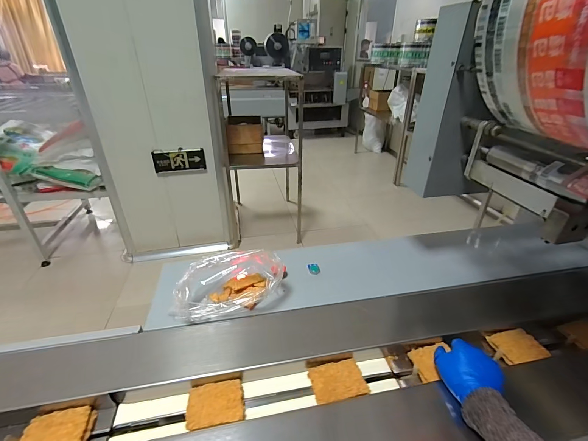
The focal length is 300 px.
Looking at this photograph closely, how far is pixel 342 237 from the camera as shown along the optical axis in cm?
242.4

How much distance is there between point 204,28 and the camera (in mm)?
1572

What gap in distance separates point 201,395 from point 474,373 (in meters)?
0.454

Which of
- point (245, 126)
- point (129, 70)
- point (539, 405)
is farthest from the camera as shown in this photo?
point (245, 126)

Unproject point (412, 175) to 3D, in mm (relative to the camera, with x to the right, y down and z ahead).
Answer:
(309, -118, 777)

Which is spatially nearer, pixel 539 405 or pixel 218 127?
pixel 539 405

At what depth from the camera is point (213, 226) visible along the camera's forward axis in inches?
85.30

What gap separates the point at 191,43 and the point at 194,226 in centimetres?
114.8

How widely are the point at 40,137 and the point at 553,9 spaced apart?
2851 millimetres

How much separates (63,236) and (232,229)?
1.312 metres

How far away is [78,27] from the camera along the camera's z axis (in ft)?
4.758

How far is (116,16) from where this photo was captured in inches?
57.28

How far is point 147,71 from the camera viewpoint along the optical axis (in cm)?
162.6

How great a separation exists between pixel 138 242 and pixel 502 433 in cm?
217.8

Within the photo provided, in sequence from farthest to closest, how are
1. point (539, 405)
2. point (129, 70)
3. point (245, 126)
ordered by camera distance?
1. point (245, 126)
2. point (129, 70)
3. point (539, 405)

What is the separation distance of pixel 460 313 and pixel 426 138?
55.4 cm

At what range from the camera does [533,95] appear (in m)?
0.352

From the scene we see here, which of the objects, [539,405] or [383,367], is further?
[539,405]

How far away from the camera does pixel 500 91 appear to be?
39.8 centimetres

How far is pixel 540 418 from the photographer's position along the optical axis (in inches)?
28.74

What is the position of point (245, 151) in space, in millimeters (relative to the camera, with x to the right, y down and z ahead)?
(-358, -502, 2177)

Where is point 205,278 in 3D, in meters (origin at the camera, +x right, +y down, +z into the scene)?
(-0.226, 0.147, 0.757)

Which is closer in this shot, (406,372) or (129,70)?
(406,372)
